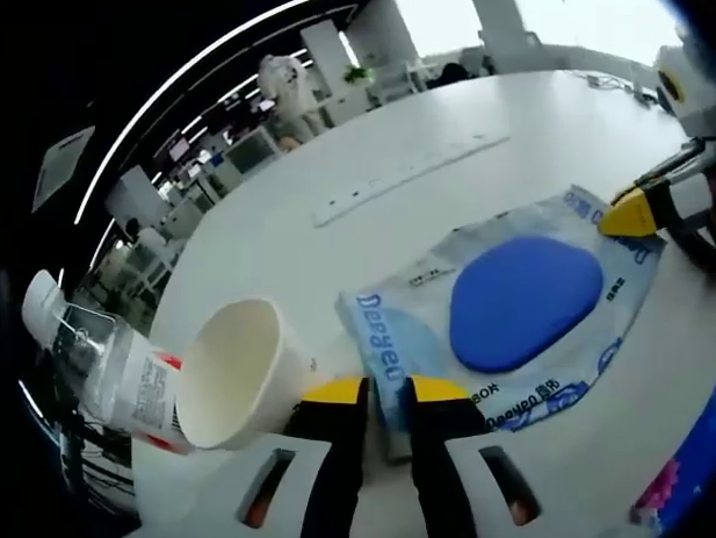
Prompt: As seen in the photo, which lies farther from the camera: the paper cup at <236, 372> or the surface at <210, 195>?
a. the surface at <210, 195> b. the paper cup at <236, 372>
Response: a

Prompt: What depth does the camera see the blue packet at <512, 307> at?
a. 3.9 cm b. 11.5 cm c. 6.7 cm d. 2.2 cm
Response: b

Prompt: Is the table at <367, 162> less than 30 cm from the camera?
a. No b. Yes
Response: a

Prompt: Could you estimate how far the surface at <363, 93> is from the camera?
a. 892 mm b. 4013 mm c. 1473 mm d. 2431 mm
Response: d

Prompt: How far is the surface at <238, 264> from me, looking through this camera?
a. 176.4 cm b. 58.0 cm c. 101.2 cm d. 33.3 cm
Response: d

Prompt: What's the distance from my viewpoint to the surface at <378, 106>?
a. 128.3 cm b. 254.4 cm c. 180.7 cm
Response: b

